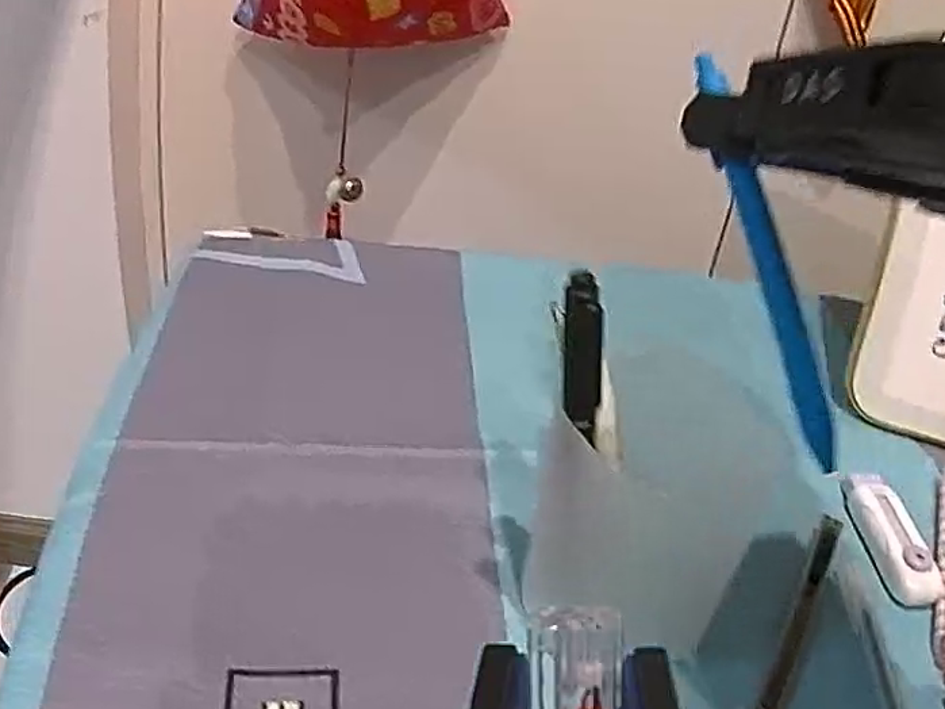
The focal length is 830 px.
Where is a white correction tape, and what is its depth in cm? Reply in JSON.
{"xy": [892, 536], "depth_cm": 36.6}
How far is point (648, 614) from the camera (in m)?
0.27
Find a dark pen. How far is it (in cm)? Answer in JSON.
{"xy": [794, 631], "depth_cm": 32.4}
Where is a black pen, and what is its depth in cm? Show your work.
Location: (582, 360)
Edge pixels: (581, 269), (581, 435)
Size in pixels = 435 - 269 = 166 px
Actual size ~ 5.1 cm
Distance from the camera = focal length * actual size / size in pixels = 830 * 5.1 / 166 = 25.5 cm
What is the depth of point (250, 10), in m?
0.52
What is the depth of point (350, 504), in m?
0.33
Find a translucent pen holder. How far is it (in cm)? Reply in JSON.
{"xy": [622, 529], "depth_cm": 24.6}
